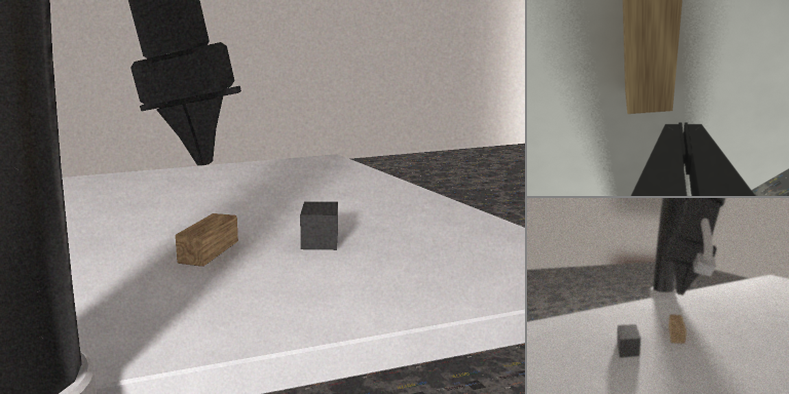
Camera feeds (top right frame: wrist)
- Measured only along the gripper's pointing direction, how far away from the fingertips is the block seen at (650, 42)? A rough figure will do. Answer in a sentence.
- Only counting the approach direction, the block seen at (650, 42) is forward of the fingertip plane by 0.06 metres.
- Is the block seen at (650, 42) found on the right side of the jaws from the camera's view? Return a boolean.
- False
